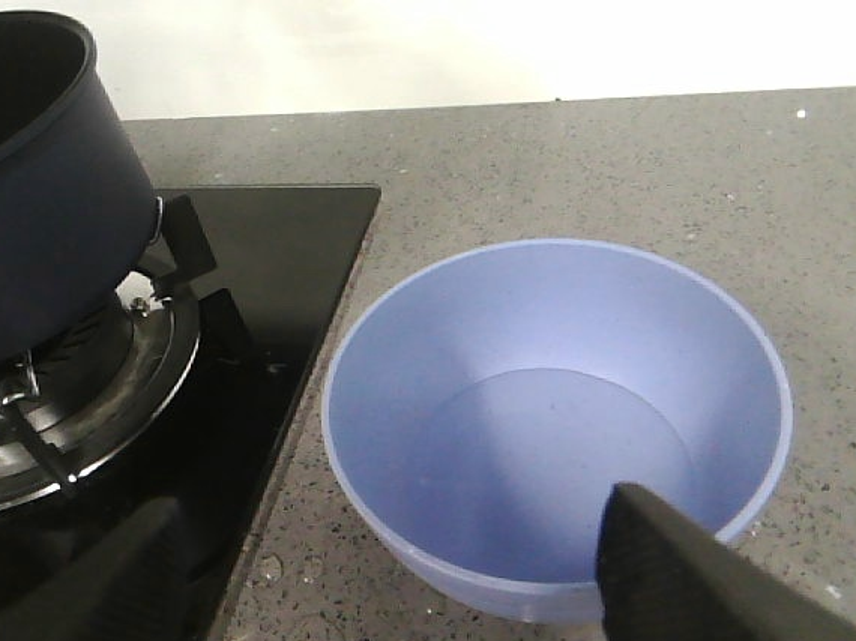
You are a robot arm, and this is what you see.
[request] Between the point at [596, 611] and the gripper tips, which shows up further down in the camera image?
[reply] the point at [596, 611]
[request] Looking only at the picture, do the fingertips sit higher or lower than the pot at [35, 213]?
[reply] lower
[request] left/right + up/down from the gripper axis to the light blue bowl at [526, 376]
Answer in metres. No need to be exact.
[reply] right 0.06; down 0.05
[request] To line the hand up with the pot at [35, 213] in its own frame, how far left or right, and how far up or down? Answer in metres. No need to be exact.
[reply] left 0.13; up 0.02
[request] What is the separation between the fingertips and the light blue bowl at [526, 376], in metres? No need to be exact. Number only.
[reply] 0.21
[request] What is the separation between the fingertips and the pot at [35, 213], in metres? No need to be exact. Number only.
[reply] 0.22
